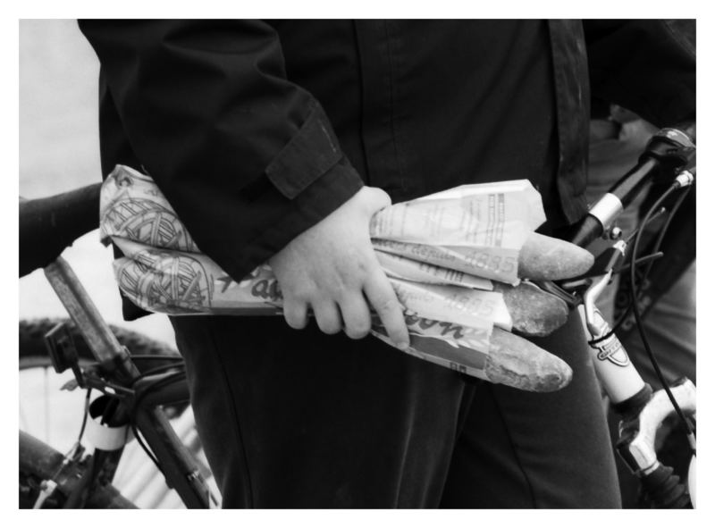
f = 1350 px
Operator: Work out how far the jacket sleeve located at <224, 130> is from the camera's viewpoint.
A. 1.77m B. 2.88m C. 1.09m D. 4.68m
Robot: C
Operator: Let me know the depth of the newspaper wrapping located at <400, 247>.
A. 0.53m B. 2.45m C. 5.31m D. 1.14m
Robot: D
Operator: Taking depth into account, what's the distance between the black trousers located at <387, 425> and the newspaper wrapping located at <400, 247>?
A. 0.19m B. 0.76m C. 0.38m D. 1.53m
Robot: A
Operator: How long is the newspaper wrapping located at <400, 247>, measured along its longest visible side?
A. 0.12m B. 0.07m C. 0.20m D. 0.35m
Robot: D
